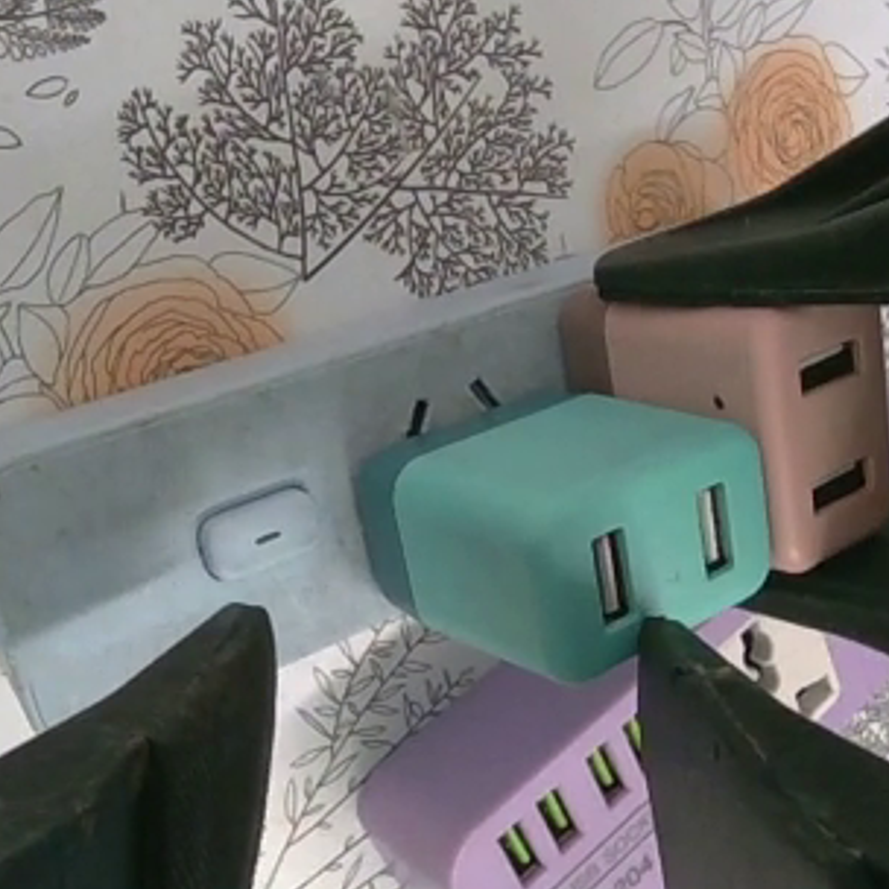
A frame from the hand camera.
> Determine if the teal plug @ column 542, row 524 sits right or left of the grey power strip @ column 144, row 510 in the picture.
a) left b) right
b
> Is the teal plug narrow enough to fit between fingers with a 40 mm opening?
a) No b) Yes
a
